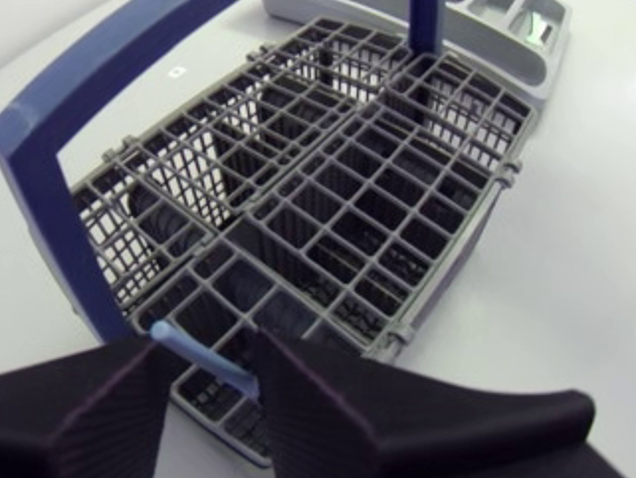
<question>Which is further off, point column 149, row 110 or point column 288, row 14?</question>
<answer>point column 288, row 14</answer>
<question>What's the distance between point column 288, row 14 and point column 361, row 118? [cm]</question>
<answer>34.5</answer>
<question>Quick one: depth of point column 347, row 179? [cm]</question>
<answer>19.3</answer>
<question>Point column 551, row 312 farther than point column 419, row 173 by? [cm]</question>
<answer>8.7</answer>
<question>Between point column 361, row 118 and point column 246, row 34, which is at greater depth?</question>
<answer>point column 246, row 34</answer>
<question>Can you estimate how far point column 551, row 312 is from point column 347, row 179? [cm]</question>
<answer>19.1</answer>
